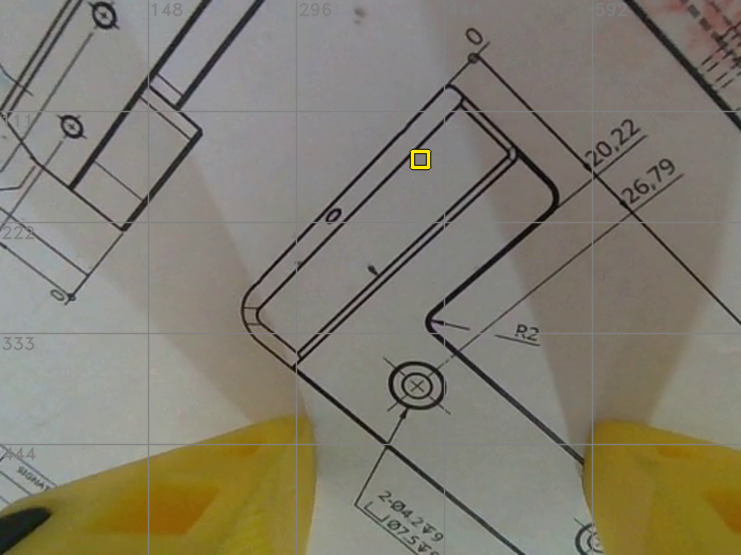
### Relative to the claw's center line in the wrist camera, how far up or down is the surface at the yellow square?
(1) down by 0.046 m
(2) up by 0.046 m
2

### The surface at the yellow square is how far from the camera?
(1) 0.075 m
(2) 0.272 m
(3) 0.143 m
1

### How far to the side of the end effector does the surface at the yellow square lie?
left by 0.005 m

